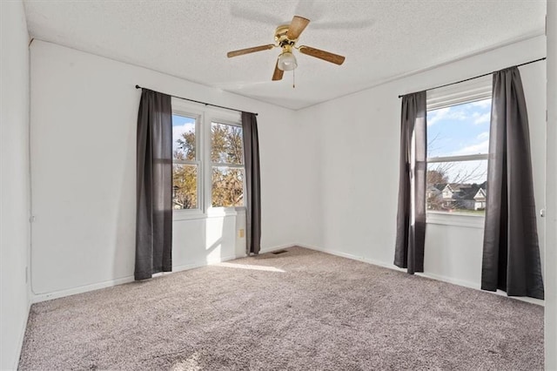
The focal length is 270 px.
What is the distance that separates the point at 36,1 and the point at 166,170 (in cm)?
183

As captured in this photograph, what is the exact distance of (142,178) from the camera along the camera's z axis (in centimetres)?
315

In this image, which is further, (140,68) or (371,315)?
(140,68)

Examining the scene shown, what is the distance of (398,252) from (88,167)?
373 cm

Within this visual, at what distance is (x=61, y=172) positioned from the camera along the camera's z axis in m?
2.74

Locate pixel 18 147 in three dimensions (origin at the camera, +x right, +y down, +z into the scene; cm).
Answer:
(-188, -27, 197)

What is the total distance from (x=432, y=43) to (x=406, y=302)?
8.42 ft

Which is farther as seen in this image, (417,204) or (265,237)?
(265,237)

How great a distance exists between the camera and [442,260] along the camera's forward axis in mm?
3215

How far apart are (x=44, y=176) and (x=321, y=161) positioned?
3628 millimetres

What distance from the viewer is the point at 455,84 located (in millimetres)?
3133

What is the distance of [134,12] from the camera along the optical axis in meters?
2.27

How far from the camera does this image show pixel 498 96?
275 cm

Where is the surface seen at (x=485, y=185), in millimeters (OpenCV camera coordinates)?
(2258, -5, 2982)

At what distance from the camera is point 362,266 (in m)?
3.79

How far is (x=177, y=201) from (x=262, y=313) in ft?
6.43

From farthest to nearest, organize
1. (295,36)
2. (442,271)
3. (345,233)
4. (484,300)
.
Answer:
(345,233)
(442,271)
(484,300)
(295,36)

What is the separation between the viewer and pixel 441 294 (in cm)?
280

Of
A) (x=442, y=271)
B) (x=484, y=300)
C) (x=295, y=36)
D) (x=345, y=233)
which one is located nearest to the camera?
(x=295, y=36)

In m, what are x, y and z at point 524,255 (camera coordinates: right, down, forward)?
(2.32, 0.66, 2.58)

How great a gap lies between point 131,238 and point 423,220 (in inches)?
136

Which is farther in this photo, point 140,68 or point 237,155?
point 237,155

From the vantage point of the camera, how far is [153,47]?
2.82 meters
